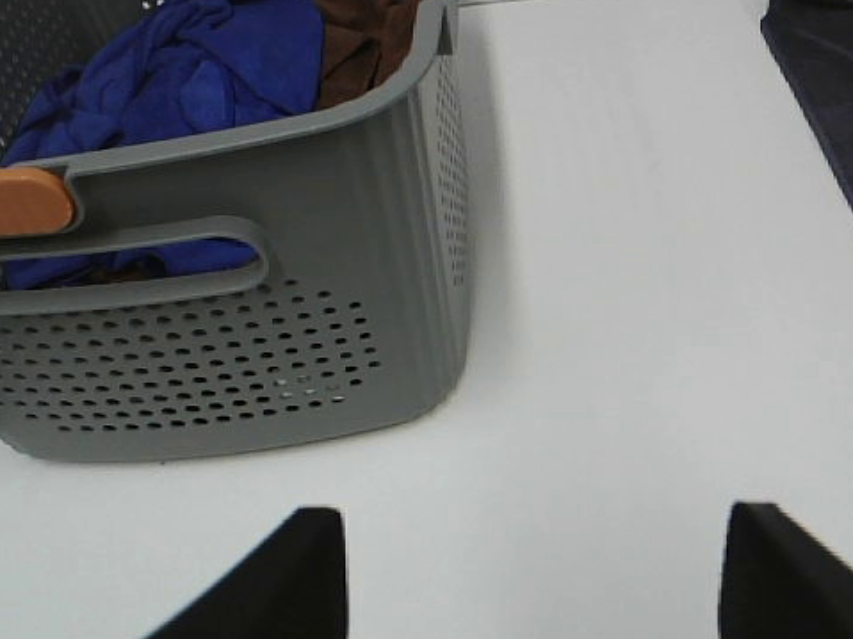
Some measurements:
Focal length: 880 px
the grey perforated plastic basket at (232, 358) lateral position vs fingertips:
left 0.121 m
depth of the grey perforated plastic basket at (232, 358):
0.368 m
